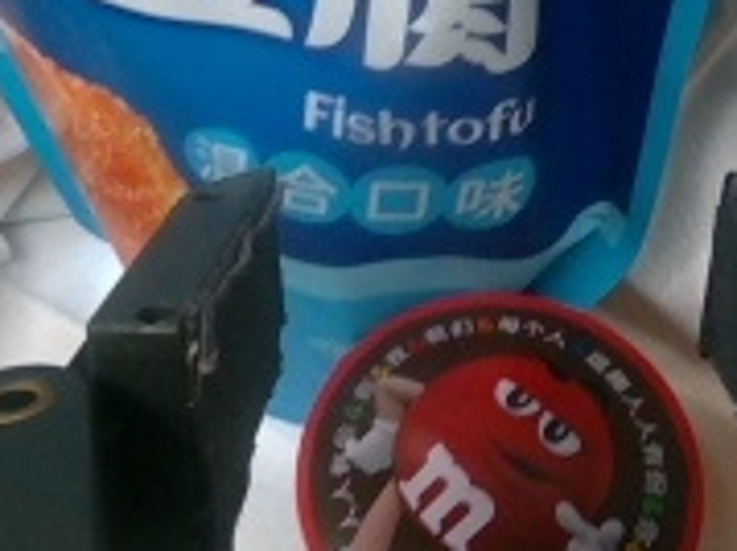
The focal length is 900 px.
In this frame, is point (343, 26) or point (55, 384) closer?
point (55, 384)

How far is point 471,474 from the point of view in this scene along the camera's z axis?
141mm

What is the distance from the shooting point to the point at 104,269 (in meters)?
0.267

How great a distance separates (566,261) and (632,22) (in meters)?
0.053

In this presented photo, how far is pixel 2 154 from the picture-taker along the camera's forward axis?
9.29 inches

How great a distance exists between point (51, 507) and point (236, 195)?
45mm

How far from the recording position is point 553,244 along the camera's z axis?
0.162 m

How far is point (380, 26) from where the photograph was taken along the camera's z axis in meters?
0.121

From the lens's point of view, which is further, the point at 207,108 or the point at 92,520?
the point at 207,108

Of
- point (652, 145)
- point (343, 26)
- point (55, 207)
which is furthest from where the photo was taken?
point (55, 207)

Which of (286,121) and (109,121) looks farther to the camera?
(109,121)

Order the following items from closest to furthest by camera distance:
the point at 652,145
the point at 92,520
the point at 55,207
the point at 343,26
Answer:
the point at 92,520 < the point at 343,26 < the point at 652,145 < the point at 55,207

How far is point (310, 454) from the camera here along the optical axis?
14.9cm

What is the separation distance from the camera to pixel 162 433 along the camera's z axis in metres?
0.076

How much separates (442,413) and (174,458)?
7.6cm

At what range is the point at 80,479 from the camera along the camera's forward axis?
62 millimetres

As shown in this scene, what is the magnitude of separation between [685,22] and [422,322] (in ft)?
0.220

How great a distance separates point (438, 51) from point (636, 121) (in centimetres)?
3.9

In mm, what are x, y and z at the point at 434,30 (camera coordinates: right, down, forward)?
(9, -34, 120)

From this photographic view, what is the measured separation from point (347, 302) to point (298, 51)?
0.054m

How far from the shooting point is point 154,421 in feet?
0.247

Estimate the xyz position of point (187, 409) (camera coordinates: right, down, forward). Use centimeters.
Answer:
(-1.5, 1.1, 7.5)

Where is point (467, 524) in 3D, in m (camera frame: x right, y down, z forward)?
(0.015, 0.037, 0.137)
